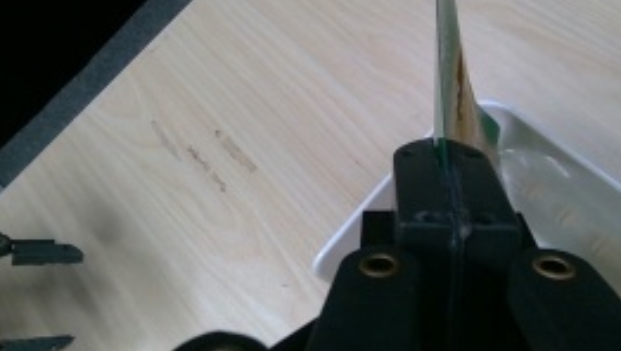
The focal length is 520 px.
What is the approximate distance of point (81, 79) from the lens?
1220 millimetres

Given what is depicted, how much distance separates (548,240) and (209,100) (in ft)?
0.881

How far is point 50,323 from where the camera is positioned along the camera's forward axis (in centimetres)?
41.8

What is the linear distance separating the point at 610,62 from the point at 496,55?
2.85 inches

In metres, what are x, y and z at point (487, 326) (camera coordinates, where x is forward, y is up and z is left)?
(0.081, -0.024, -0.028)

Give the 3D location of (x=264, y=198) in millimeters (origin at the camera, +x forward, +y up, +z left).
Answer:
(373, -15, 31)

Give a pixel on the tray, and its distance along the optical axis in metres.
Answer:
[591, 214], 0.259 metres

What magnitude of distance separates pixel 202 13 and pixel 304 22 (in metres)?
0.097

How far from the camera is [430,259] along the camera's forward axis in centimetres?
7.9

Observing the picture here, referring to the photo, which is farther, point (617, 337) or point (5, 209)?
point (5, 209)

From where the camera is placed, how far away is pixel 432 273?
0.079 meters

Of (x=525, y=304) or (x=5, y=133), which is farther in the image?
(x=5, y=133)

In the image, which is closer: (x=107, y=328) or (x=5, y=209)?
(x=107, y=328)

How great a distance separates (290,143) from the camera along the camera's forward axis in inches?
14.82

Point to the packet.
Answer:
(446, 58)

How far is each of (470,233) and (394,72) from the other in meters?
0.297

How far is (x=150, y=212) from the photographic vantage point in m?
0.408

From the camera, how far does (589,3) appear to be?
12.45 inches

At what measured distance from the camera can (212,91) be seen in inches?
16.37
